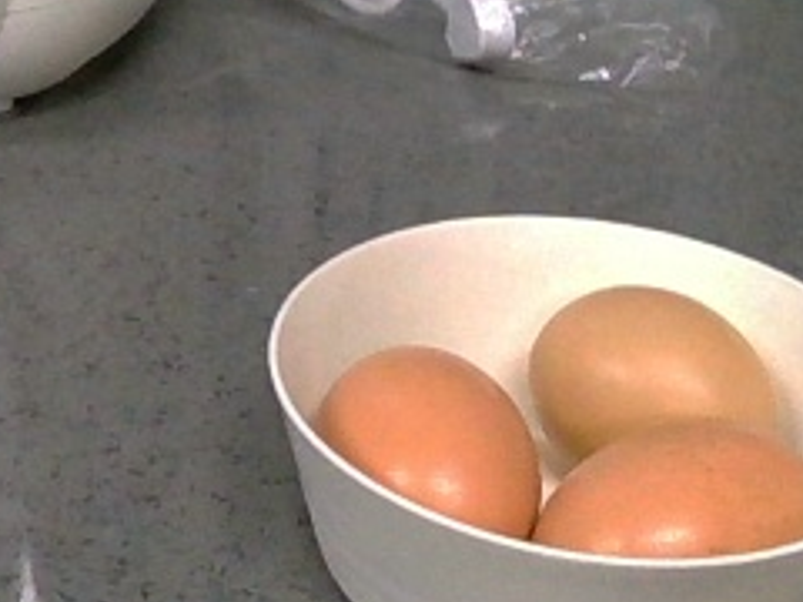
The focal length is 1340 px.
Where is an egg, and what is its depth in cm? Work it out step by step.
Position in the image: (413, 416)
Edge pixels: (339, 380), (540, 480)
Apparent size = sqrt((540 - 339)**2 + (480 - 380)**2) = 225 px
Real size ~ 4.2 cm
Distance from the camera = focal length * real size / apparent size = 1340 * 4.2 / 225 = 25.0 cm
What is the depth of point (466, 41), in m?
0.523
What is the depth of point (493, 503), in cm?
23.4
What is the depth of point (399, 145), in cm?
46.1
